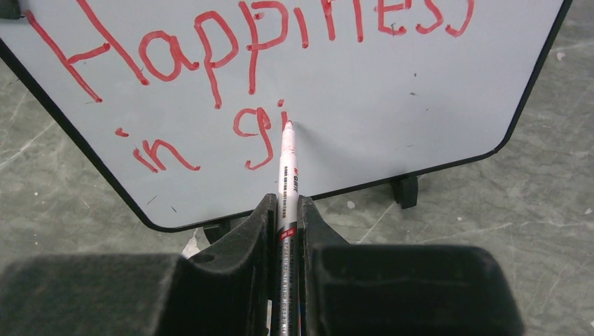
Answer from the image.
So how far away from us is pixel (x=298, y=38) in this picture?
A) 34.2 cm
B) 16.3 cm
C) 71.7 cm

B

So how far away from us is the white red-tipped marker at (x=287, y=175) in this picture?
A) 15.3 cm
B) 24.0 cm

A

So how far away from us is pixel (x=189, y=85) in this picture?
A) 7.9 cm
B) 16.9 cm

B

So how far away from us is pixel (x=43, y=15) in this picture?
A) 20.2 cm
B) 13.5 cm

B

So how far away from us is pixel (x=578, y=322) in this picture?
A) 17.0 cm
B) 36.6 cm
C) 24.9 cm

C

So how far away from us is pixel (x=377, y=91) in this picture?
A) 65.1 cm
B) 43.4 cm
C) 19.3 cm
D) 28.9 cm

C

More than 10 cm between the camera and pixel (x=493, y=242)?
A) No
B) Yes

B

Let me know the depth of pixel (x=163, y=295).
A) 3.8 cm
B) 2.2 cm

A

